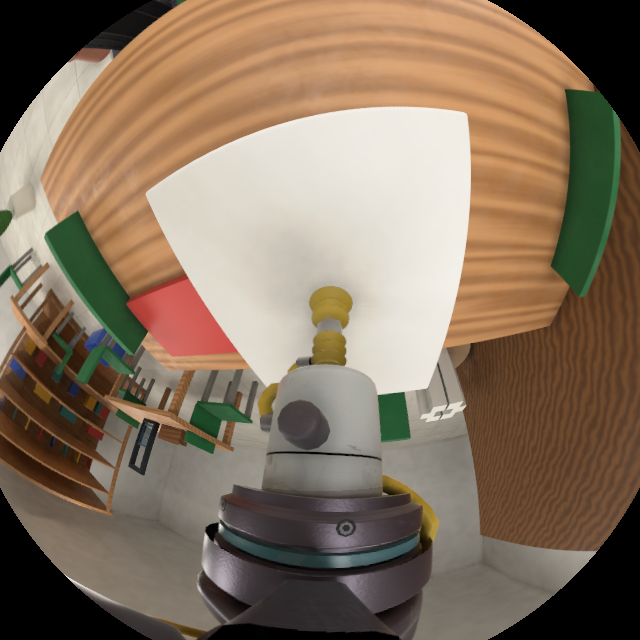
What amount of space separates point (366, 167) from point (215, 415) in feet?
7.498

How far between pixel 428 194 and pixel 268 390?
0.363 feet

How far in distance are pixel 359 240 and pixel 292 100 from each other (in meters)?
0.260

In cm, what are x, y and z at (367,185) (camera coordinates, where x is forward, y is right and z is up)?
(7.7, 2.0, 5.6)

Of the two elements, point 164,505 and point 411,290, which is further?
point 164,505

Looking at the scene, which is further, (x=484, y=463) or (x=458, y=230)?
(x=484, y=463)

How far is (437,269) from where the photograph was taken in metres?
0.102

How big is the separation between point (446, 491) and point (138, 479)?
774.2 cm

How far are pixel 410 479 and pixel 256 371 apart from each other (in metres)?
5.101

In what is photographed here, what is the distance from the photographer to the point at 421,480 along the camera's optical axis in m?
3.387

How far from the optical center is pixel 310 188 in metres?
0.080

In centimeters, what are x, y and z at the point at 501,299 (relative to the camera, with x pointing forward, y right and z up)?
(36.7, 40.5, 4.6)

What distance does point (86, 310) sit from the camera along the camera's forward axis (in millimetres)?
1585

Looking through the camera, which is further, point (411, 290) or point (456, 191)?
point (411, 290)

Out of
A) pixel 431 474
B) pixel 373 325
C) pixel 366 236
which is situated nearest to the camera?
pixel 366 236

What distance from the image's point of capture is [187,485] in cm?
413.4

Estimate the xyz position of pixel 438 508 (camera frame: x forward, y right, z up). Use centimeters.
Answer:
(279.6, 243.5, -387.3)

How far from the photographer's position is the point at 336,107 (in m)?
0.181

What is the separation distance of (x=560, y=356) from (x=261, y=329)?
787mm

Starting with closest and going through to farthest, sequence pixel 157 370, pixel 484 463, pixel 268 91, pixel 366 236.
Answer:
pixel 366 236, pixel 268 91, pixel 484 463, pixel 157 370

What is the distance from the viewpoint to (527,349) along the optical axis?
1.734 ft

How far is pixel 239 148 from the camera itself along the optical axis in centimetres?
6.6

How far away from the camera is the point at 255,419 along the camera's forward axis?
3079 millimetres
